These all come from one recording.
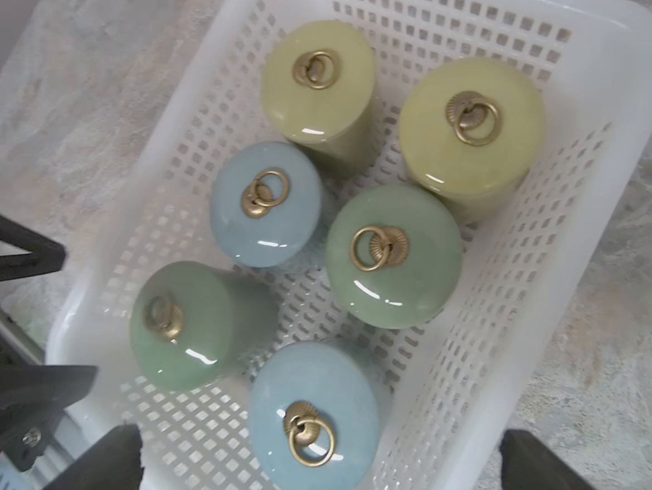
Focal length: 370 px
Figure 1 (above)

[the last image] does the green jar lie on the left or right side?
left
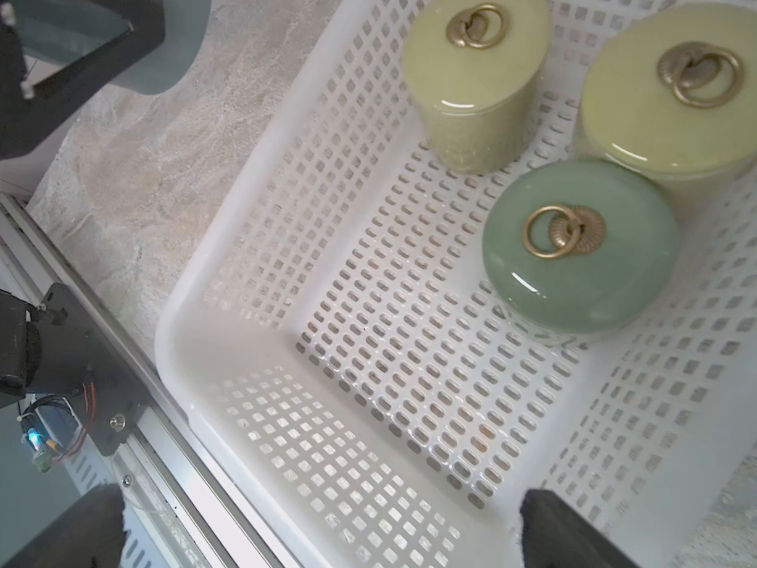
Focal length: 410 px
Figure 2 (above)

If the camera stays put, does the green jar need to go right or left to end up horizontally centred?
left
